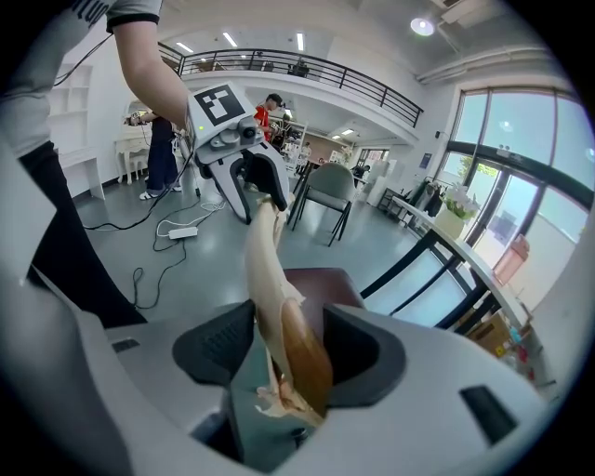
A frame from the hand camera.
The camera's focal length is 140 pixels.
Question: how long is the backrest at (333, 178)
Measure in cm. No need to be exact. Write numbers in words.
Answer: Forty centimetres

